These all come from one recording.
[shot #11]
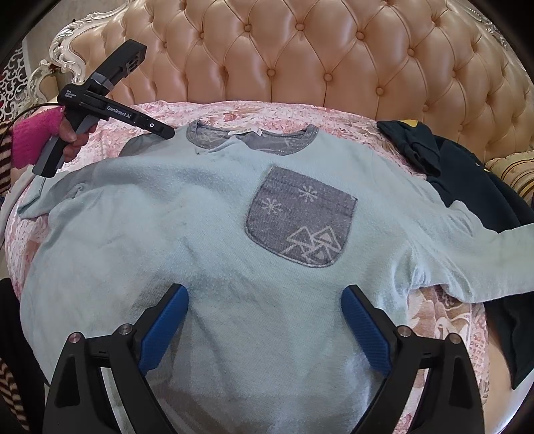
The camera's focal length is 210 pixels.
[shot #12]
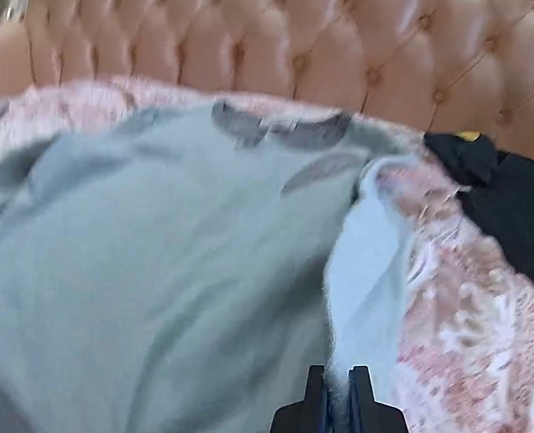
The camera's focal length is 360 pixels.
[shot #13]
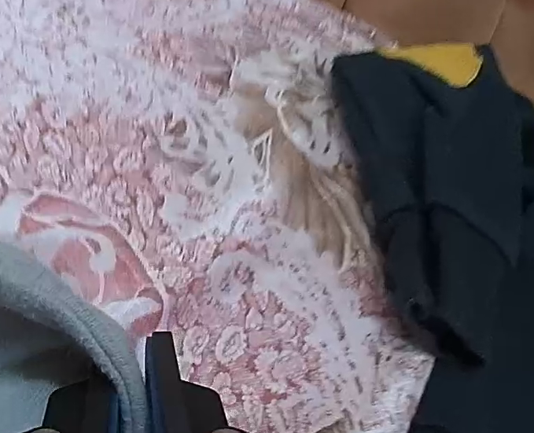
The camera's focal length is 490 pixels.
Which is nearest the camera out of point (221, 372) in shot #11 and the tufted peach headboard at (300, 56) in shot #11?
point (221, 372) in shot #11
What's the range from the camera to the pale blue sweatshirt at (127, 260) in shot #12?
approx. 25 centimeters
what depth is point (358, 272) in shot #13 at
approx. 21 centimeters
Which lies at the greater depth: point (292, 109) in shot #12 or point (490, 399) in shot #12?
point (292, 109) in shot #12
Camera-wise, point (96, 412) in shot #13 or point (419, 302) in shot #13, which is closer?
point (96, 412) in shot #13
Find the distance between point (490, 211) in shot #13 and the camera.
approx. 23 centimeters
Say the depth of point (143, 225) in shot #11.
approx. 14 centimeters
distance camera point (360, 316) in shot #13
approx. 20 centimeters
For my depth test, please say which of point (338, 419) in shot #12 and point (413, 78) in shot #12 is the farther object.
point (413, 78) in shot #12
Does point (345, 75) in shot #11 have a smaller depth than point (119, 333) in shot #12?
no
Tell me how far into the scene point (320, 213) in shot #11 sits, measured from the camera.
approx. 14 centimeters
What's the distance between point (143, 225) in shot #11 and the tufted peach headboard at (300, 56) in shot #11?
approx. 52 centimeters
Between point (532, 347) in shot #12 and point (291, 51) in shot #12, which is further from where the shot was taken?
point (291, 51) in shot #12
